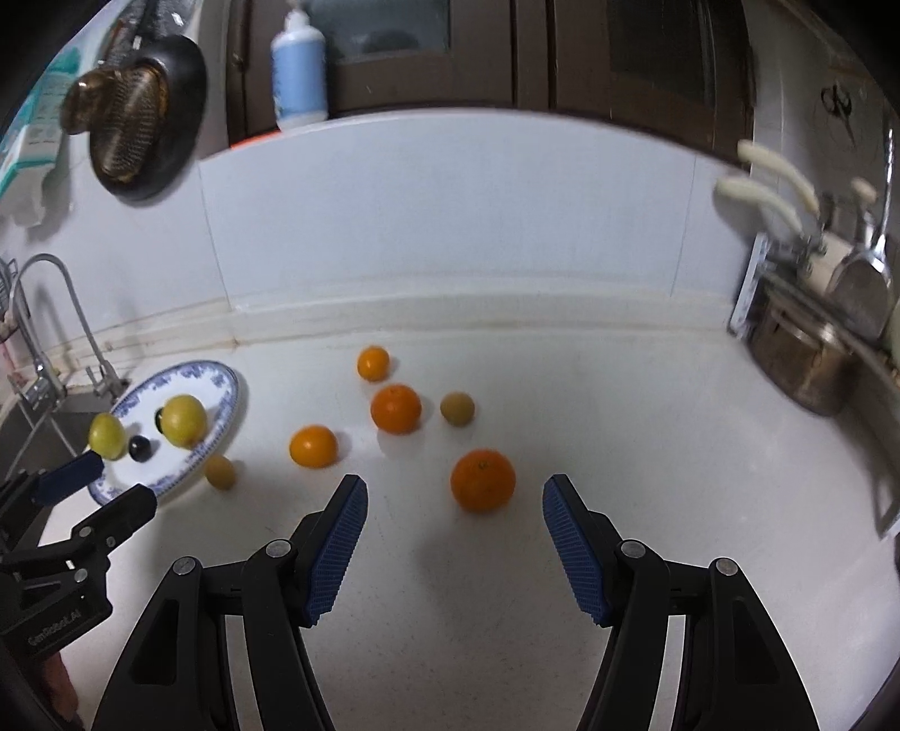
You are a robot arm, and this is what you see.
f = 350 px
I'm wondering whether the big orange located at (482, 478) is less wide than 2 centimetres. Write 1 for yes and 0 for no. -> 0
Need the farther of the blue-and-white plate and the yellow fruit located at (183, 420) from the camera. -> The blue-and-white plate.
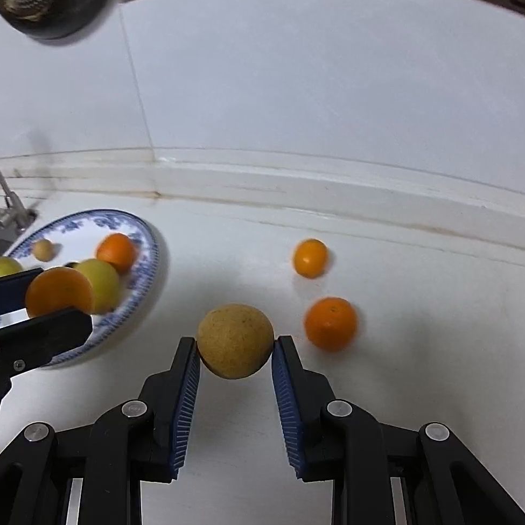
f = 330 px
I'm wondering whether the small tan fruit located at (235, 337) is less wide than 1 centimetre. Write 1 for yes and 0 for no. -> 0
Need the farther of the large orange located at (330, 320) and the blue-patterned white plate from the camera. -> The blue-patterned white plate.
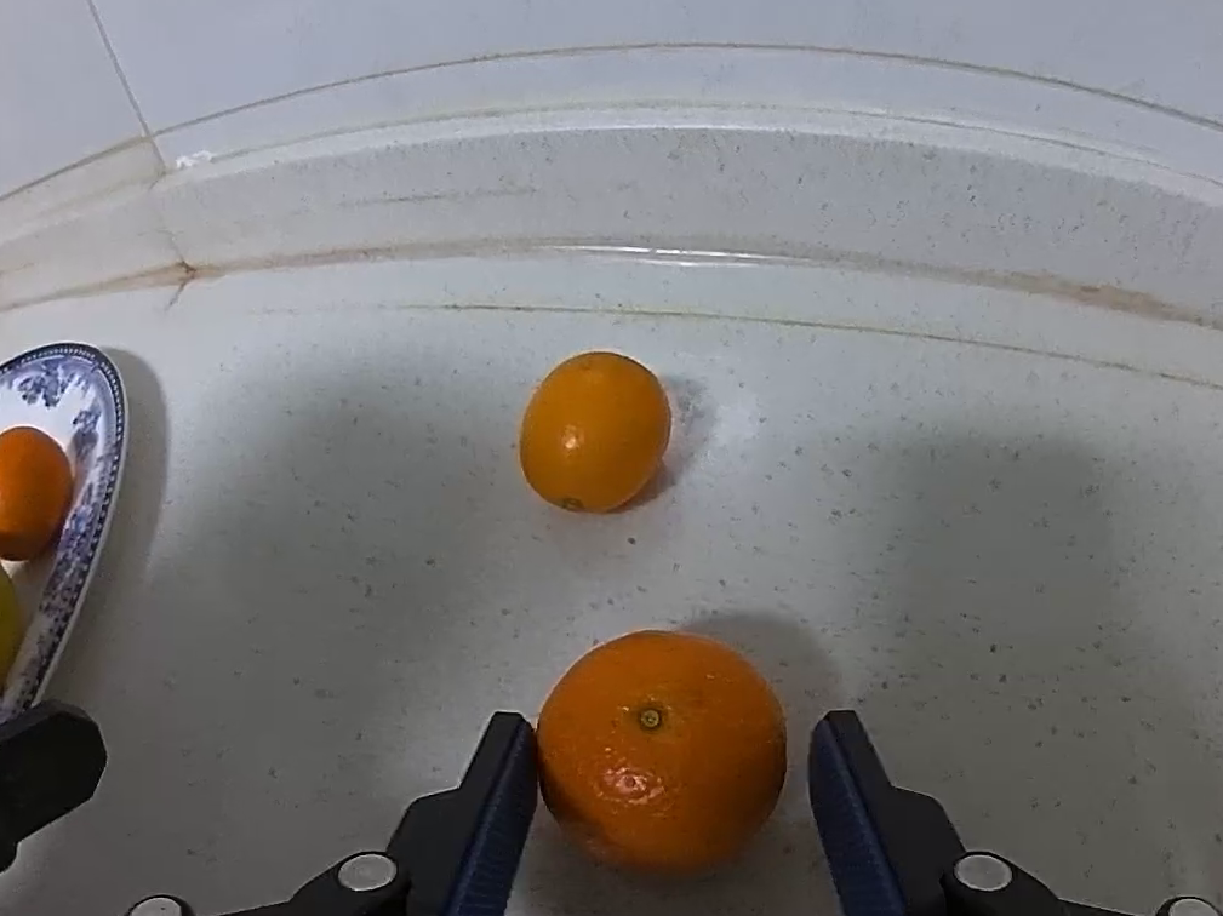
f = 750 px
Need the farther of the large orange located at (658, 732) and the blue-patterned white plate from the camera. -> The blue-patterned white plate.
